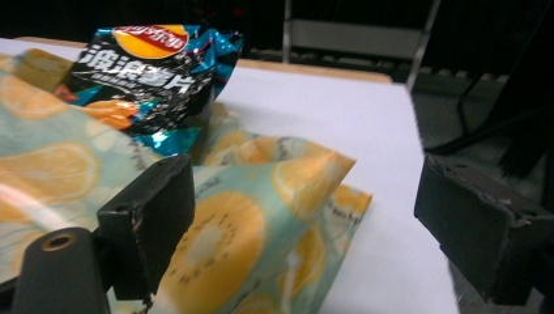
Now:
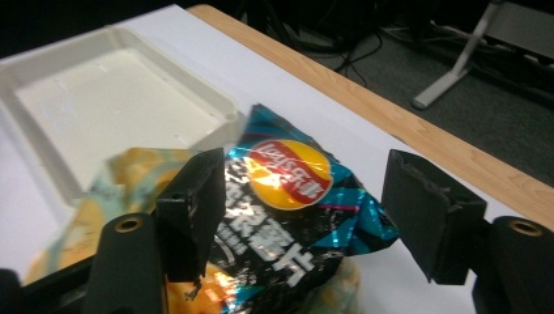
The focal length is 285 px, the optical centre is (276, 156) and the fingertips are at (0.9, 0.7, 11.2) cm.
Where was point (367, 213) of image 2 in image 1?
[218, 43]
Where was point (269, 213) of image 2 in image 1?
[147, 63]
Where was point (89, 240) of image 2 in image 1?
out of view
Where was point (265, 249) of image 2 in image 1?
[153, 82]
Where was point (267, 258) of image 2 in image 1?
[156, 85]
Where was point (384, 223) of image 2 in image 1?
[231, 42]
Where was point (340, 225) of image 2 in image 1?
[204, 57]
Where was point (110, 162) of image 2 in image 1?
out of view
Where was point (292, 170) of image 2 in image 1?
[154, 33]
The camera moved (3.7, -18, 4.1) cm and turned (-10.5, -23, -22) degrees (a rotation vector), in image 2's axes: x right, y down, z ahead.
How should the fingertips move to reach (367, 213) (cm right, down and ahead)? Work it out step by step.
Match in image 1: (218, 43)
Lens distortion: small
With the camera's turn undone = (218, 43) rotated by (10.5, 23, 22) degrees = (396, -20)
Disparity in y = -20 − 213 = -233 px
Pixels from centre = -20 − 156 = -176 px
Depth = (focal length × move down − pixels from centre × move ahead) ÷ disparity = (285 × (-18) − (-176) × 4.1) ÷ (-233) = (-5130 − (-721.6)) ÷ (-233) = -4408.4 ÷ (-233) = 18.9 cm
Right of the camera = (x − centre x) × depth ÷ focal length = (367 − 276) × 18.9 ÷ 285 = 6.0 cm
Down from the camera = (y − centre y) × depth ÷ focal length = (213 − 156) × 18.9 ÷ 285 = 3.8 cm
Offset = (right, down, depth) − fingertips = (6.0, 3.8, 18.9) − (0.9, 0.7, 11.2) = (5.1, 3.1, 7.7) cm
If I closed now, would that point be between the fingertips? no
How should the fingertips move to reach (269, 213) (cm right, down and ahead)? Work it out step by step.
Match in image 1: (147, 63)
Lens distortion: small
With the camera's turn undone = (147, 63) rotated by (10.5, 23, 22) degrees = (315, -11)
Disparity in y = -11 − 213 = -224 px
Pixels from centre = -11 − 156 = -167 px
Depth = (focal length × move down − pixels from centre × move ahead) ÷ disparity = (285 × (-18) − (-167) × 4.1) ÷ (-224) = (-5130 − (-684.7)) ÷ (-224) = -4445.3 ÷ (-224) = 19.8 cm
Right of the camera = (x − centre x) × depth ÷ focal length = (269 − 276) × 19.8 ÷ 285 = -0.5 cm
Down from the camera = (y − centre y) × depth ÷ focal length = (213 − 156) × 19.8 ÷ 285 = 4.0 cm
Offset = (right, down, depth) − fingertips = (-0.5, 4.0, 19.8) − (0.9, 0.7, 11.2) = (-1.4, 3.3, 8.6) cm
If I closed now, would that point be between the fingertips? no
